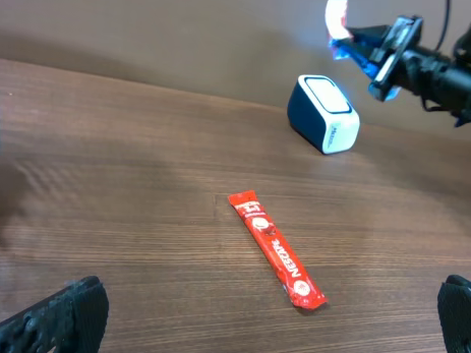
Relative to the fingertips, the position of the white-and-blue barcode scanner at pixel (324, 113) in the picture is higher.
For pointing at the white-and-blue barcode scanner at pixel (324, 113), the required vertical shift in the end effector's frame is down.
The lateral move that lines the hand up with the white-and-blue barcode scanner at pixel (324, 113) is 7.6 centimeters right.
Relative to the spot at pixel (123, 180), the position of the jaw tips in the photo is lower.
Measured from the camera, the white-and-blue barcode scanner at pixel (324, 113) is 51.6 centimeters away.
